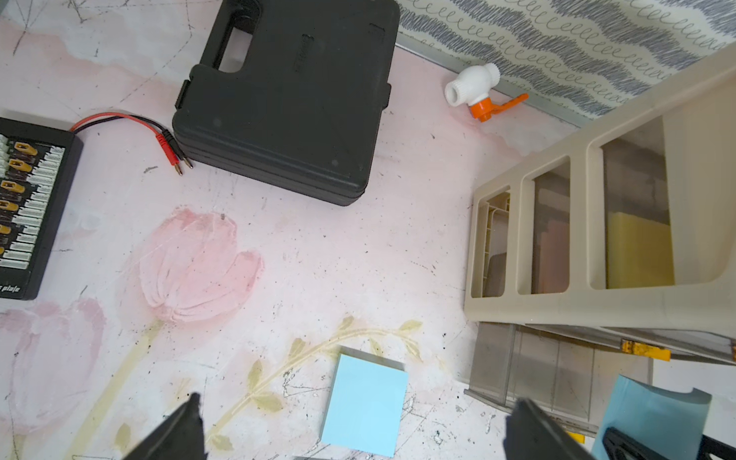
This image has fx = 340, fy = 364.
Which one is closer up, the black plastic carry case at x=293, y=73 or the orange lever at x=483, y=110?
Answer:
the black plastic carry case
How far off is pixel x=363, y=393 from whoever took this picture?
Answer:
34.0 cm
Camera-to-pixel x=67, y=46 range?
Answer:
32.9 cm
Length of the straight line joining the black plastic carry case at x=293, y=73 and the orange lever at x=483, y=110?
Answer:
26.1 cm
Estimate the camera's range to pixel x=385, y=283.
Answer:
38.3 cm
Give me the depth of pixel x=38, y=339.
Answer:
27.6 cm
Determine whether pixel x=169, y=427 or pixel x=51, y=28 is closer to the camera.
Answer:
pixel x=169, y=427
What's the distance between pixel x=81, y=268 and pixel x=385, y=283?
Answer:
29.4 cm
